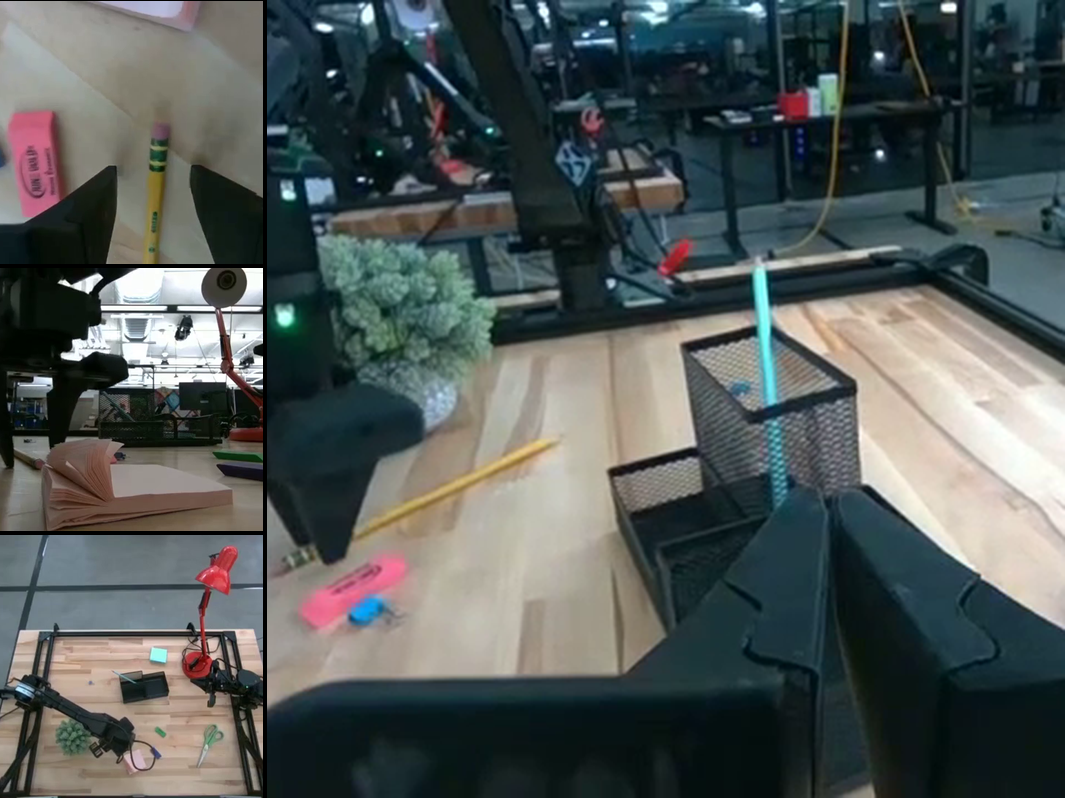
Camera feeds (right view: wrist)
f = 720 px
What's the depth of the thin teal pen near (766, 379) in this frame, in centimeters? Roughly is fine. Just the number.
35
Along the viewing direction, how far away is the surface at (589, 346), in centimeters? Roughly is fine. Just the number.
70
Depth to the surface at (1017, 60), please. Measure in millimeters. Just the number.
4293
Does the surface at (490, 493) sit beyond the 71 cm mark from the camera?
Nope
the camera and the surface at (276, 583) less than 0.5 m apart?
Yep
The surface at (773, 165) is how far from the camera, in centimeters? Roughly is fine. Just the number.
469
